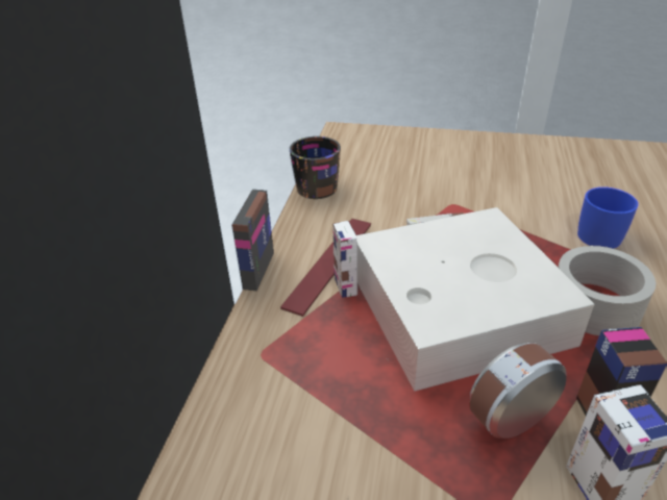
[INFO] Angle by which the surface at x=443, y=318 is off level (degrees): 0
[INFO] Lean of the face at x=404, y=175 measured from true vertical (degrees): 90
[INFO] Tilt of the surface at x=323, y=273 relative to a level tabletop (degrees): 0
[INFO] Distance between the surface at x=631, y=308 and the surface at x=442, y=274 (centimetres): 19.3
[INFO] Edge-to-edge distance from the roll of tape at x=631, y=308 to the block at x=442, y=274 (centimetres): 0.6
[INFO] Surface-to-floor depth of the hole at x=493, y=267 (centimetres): 0.5
